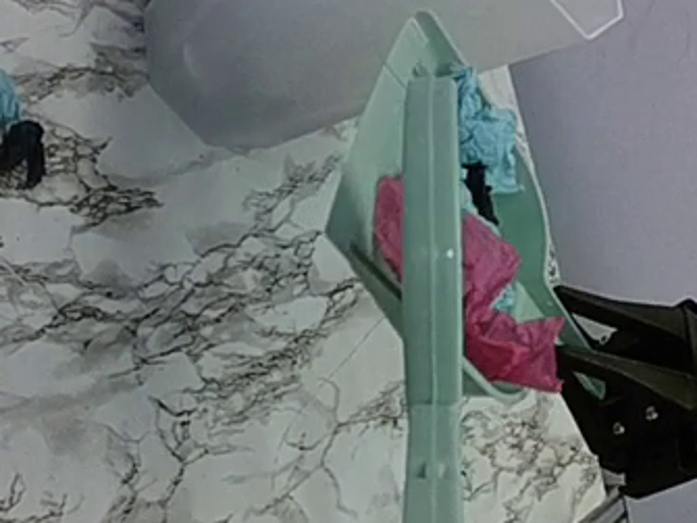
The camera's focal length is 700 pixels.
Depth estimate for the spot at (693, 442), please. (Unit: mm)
Roughly 320 mm

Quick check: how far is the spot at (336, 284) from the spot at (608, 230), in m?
Roughly 0.453 m

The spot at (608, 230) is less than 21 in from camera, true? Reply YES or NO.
NO

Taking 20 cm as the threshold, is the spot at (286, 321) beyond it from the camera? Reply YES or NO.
YES

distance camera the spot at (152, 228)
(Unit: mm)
Roughly 468 mm

